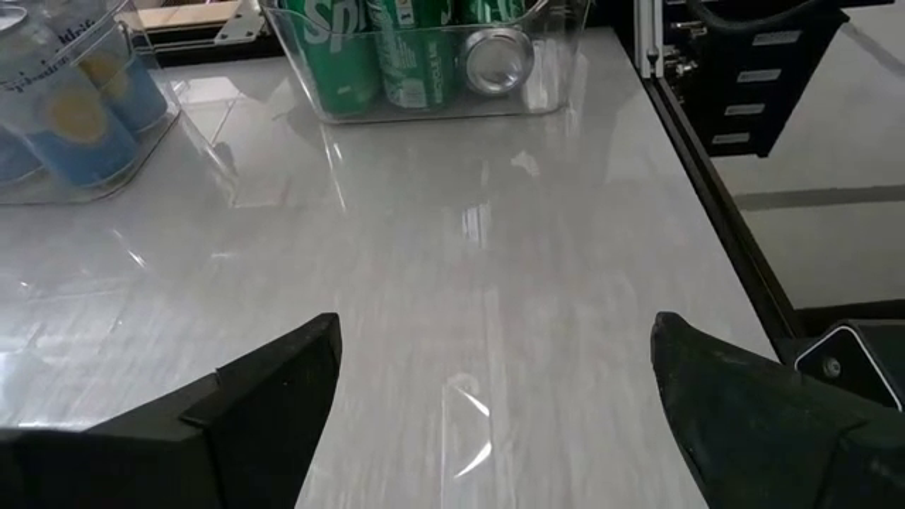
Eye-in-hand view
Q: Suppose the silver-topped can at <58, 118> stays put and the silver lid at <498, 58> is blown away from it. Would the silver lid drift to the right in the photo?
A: Yes
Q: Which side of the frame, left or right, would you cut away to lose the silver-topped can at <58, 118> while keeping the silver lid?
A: Left
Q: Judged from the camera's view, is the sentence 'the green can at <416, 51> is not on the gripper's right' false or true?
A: True
